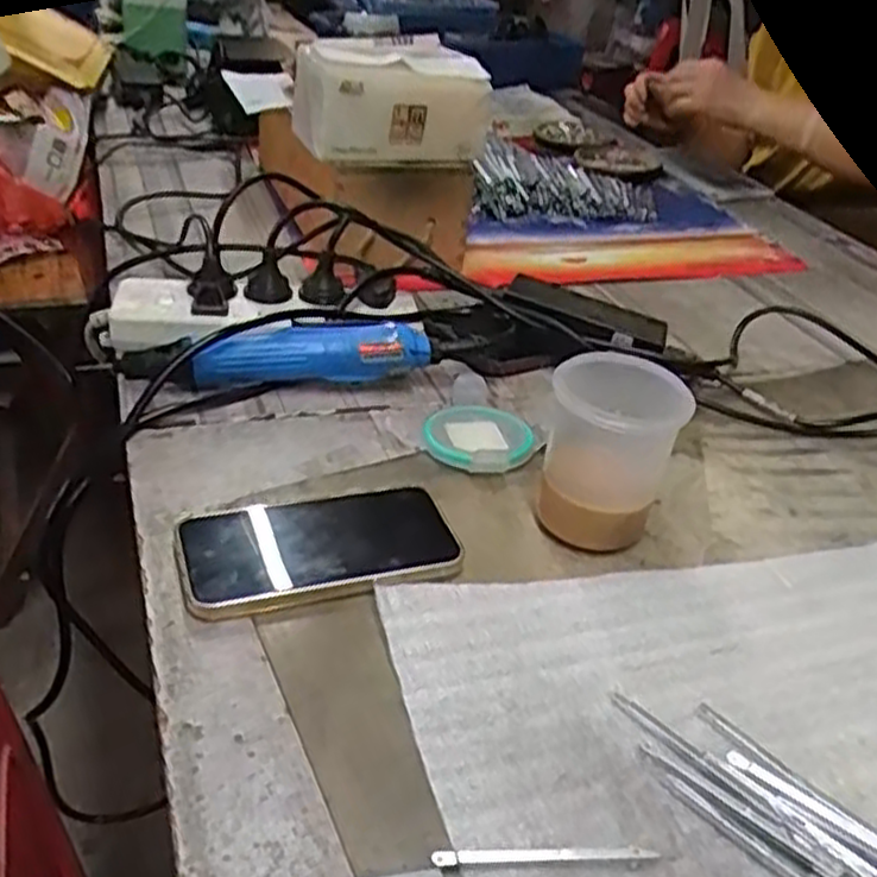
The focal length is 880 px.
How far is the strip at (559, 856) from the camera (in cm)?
34.9
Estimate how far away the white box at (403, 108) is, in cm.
74.6
